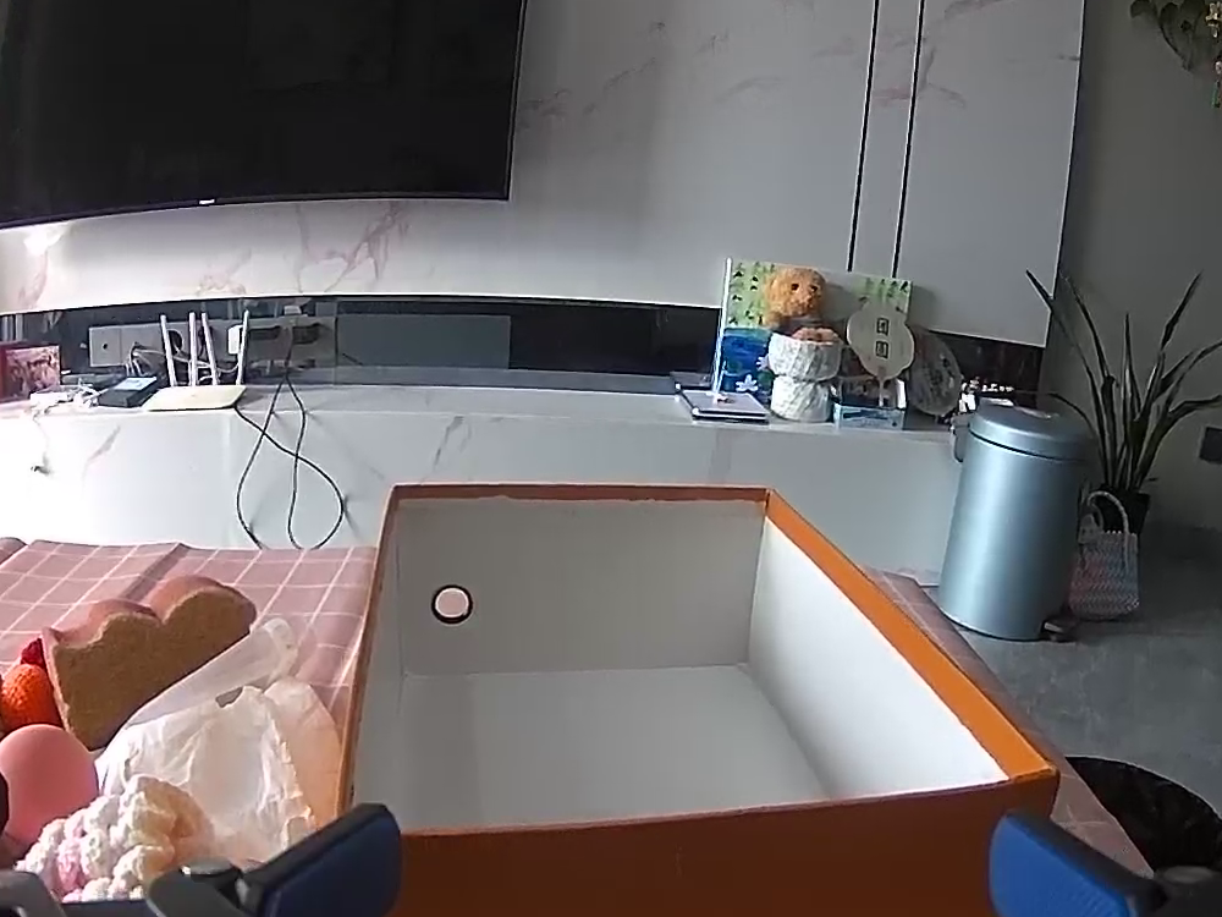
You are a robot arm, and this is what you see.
Q1. Scanning this image left to right, as in English, would you reach the wall-mounted TV before or after the centre?
A1. before

Q2. Is the orange box at (x=798, y=753) closer to the image's right edge than to its left edge?
A2. yes

Q3. If a second camera were placed far out along the first camera's view direction, facing back at it, which object would it see as closer, the wall-mounted TV or the ball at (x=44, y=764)?
A3. the wall-mounted TV

